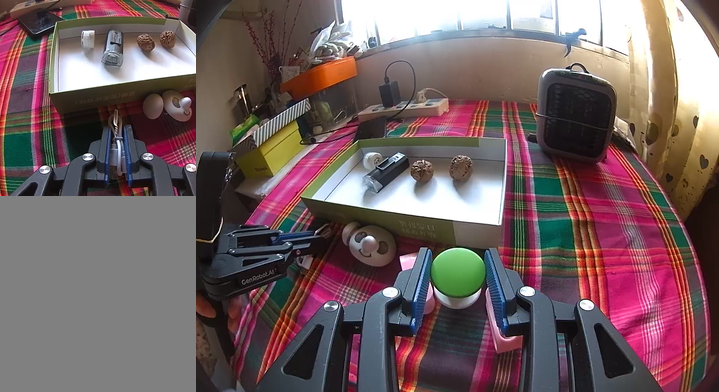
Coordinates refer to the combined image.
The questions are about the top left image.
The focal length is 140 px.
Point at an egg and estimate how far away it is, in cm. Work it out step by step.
Location: (152, 106)
Edge pixels: (153, 93), (153, 119)
Apparent size = 119 - 93 = 26 px
Physical size ≈ 2.6 cm
Distance from the camera = focal length × physical size / apparent size = 140 × 2.6 / 26 = 14.0 cm
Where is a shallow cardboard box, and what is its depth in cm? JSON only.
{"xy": [130, 93], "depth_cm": 13.8}
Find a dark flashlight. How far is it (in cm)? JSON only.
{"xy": [113, 50], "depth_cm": 17.3}
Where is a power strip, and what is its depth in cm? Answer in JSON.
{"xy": [63, 2], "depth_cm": 31.2}
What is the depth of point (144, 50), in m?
0.207
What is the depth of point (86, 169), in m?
0.070
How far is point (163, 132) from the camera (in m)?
0.139
